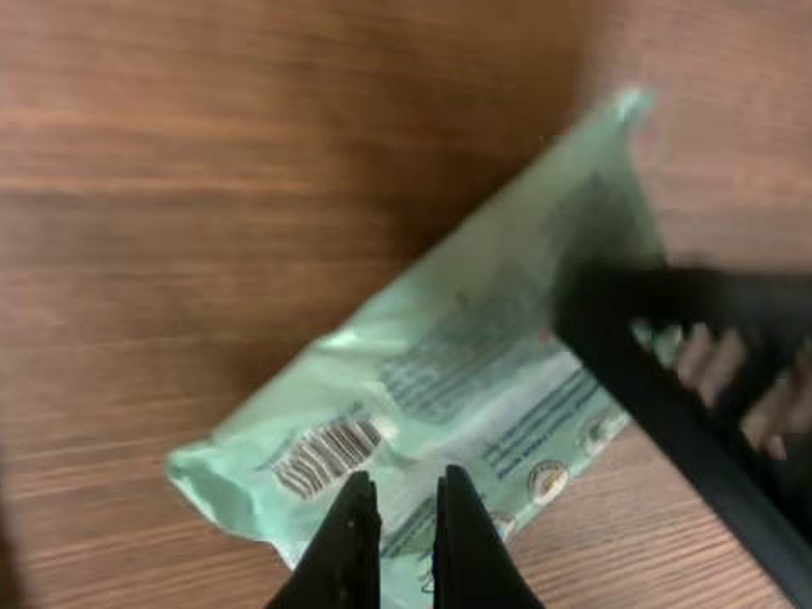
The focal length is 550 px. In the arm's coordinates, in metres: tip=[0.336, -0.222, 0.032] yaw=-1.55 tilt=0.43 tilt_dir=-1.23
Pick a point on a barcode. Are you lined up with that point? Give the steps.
Barcode: pixel (330, 450)
Spot straight below the gripper: (351, 419)
Offset right in the picture ≈ -0.005 m
Offset up in the picture ≈ -0.006 m
Picture right, in the arm's axes = (cos(yaw), sin(yaw)) = (cos(-1.55), sin(-1.55)) = (0.021, -1.000)
Picture up, in the arm's axes = (-sin(yaw), cos(yaw)) = (1.000, 0.021)
Move = offset right · picture right + offset up · picture up = -0.005 · (0.021, -1.000) + (-0.006) · (1.000, 0.021) = (-0.006, 0.005) m
Target = tip + move = (0.336, -0.222) + (-0.006, 0.005) = (0.330, -0.217) m
Distance to move = √((-0.006)² + 0.005²) = 0.008 m
Lined up (within 0.02 m)? 0.008 < 0.02, so yes
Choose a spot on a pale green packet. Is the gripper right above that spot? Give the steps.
Pale green packet: pixel (444, 383)
Spot straight below the gripper: (351, 419)
Offset right in the picture ≈ 0.021 m
Offset up in the picture ≈ 0.007 m
Picture right, in the arm's axes = (cos(yaw), sin(yaw)) = (cos(-1.55), sin(-1.55)) = (0.021, -1.000)
Picture up, in the arm's axes = (-sin(yaw), cos(yaw)) = (1.000, 0.021)
Move = offset right · picture right + offset up · picture up = 0.021 · (0.021, -1.000) + 0.007 · (1.000, 0.021) = (0.007, -0.021) m
Target = tip + move = (0.336, -0.222) + (0.007, -0.021) = (0.343, -0.243) m
Distance to move = √(0.007² + (-0.021)²) = 0.022 m
Lined up (within 0.02 m)? 0.022 ≥ 0.02, so no
